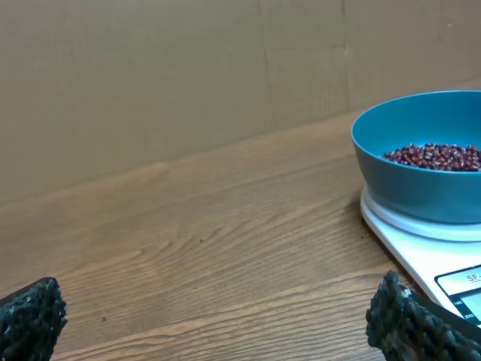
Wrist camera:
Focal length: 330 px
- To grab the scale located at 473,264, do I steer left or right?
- Right
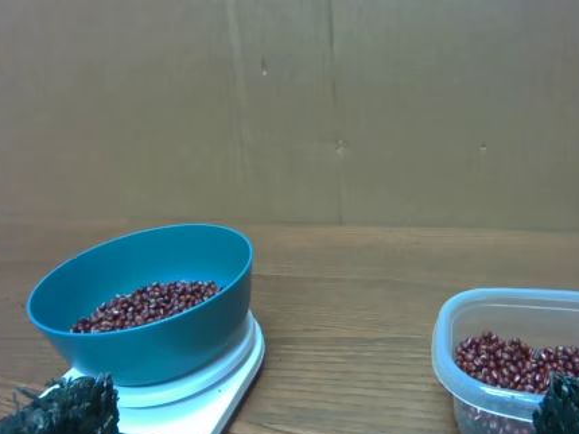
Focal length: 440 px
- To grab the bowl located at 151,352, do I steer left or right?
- Left
